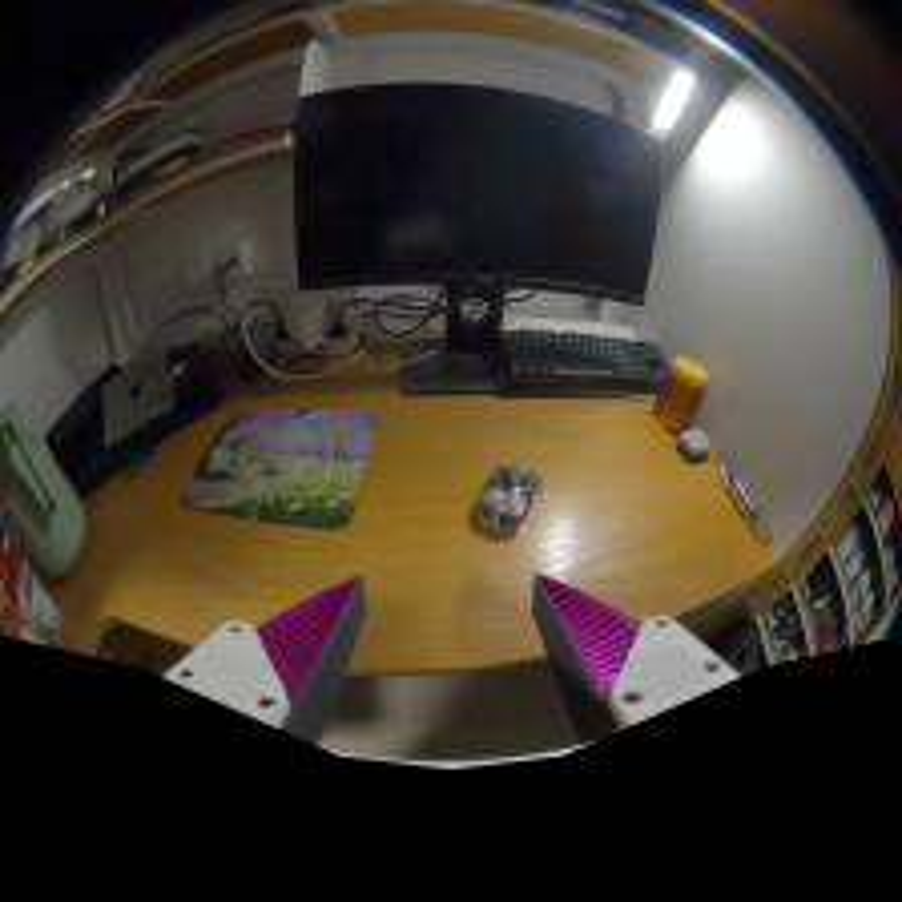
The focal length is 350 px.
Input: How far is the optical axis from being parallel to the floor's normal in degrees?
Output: 47°
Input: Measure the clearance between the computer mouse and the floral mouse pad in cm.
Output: 14.1 cm
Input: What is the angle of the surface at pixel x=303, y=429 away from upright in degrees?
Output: 90°
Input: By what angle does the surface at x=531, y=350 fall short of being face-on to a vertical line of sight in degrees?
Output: 14°
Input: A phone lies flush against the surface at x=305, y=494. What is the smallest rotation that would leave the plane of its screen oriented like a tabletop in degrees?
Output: 2°
